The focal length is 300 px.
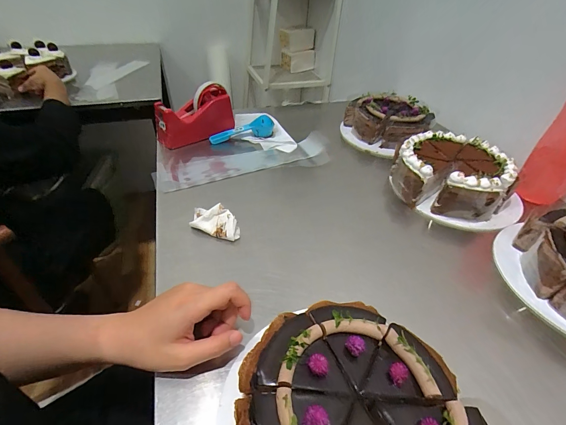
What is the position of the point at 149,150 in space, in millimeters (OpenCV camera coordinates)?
(-418, -195, 930)

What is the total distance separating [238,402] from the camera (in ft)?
0.77

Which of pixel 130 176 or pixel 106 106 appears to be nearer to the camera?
pixel 106 106

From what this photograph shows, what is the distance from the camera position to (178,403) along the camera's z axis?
26.3cm

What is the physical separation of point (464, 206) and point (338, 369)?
0.34 metres

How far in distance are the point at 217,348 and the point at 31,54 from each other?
3.336 feet

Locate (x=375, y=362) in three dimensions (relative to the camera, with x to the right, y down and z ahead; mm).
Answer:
(76, 123, 244)

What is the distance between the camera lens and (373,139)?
0.64 m

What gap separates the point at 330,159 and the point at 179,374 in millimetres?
435

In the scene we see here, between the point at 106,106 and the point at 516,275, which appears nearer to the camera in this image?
the point at 516,275

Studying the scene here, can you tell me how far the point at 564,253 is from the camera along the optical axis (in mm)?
338

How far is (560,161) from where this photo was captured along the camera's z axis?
46.5cm

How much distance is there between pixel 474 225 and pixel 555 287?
0.432 ft

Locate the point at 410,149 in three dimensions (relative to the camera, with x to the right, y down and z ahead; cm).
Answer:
(21.3, -10.5, 49.8)

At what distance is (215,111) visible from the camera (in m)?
0.63

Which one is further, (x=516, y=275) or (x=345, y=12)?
(x=345, y=12)

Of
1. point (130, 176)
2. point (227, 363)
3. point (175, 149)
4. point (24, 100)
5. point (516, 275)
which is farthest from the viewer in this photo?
point (130, 176)

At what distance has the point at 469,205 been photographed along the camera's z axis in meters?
0.45

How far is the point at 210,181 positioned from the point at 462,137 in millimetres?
458

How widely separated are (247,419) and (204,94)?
573mm

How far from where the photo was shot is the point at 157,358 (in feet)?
0.85

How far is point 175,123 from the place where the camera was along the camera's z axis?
0.58m

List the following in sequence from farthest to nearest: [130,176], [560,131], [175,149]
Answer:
[130,176]
[175,149]
[560,131]
